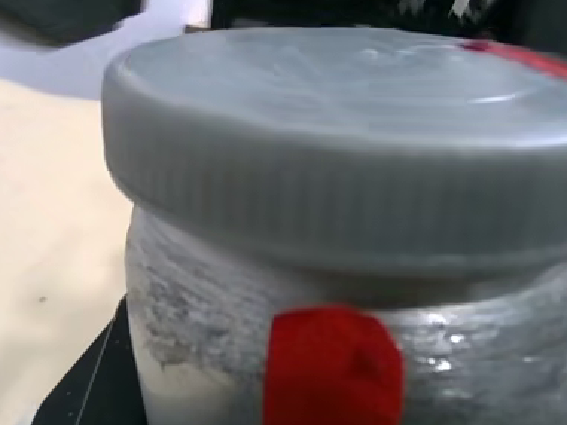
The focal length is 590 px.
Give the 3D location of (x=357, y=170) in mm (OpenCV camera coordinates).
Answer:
(7, -4, 54)

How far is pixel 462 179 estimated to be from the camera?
0.177 ft

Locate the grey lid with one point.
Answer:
[381,149]

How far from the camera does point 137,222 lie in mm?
62

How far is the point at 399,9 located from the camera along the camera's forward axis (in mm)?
134

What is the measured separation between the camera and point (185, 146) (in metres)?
0.057

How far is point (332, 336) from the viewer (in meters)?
0.058

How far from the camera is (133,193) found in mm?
60

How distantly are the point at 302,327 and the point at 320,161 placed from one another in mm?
17

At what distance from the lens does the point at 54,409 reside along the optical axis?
6.3cm

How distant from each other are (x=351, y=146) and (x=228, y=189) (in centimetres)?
1.2

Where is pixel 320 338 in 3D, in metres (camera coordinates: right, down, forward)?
(0.004, 0.013, 0.058)

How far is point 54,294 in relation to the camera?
13.51 inches
